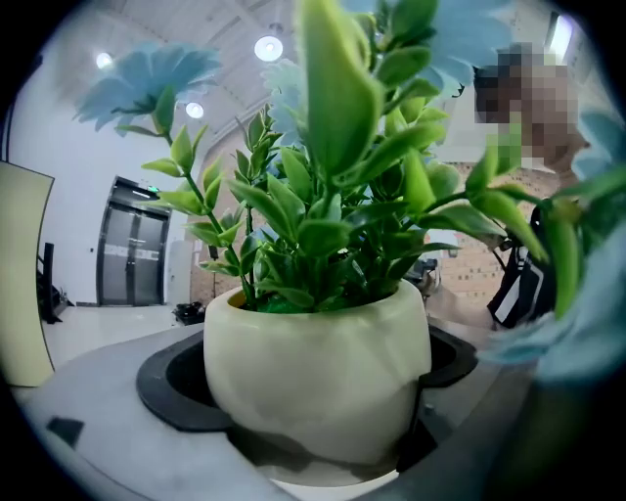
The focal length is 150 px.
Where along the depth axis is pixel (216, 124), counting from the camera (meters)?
Roughly 3.68 meters from the viewpoint.

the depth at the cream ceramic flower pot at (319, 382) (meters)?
About 0.05 meters from the camera.

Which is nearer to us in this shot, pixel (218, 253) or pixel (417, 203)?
It looks like pixel (417, 203) is nearer.

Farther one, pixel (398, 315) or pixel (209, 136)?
Pixel (209, 136) is farther.

